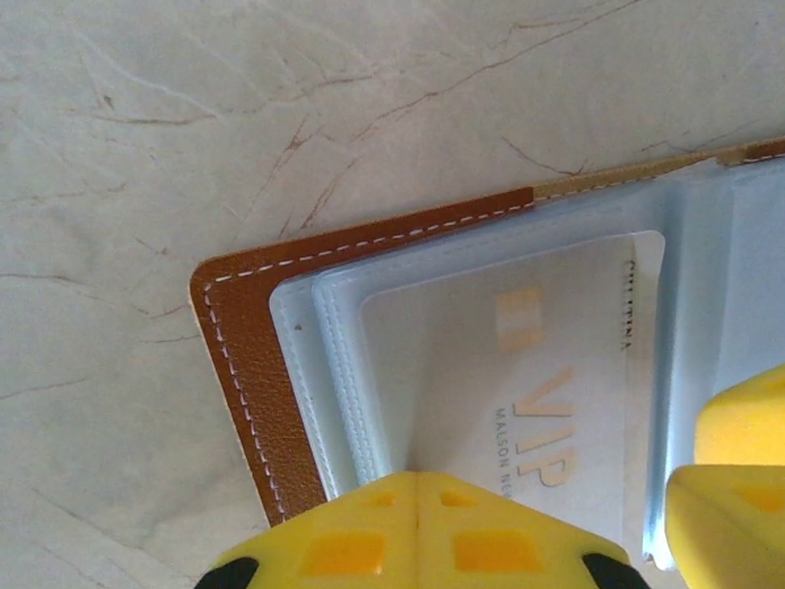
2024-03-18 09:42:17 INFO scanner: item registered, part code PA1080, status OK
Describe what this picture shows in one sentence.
An open brown card holder with clear plastic sleeves and a card inside lies on a marble-patterned surface, with yellow gripper fingers at the bottom and right.
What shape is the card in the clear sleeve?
It is a rectangle with rounded corners.
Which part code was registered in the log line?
Part code PA1080
Say the move that gets the fingers lined up with the credit cards at 526,383. Give it in inches.
right 0.8; up 0.7
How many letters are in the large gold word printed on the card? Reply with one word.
Three
What distance separates the credit cards at 526,383 from the camera, in inches? Leave out the unit.
3.7
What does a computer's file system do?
It organises how files are stored, named and found on a storage device.
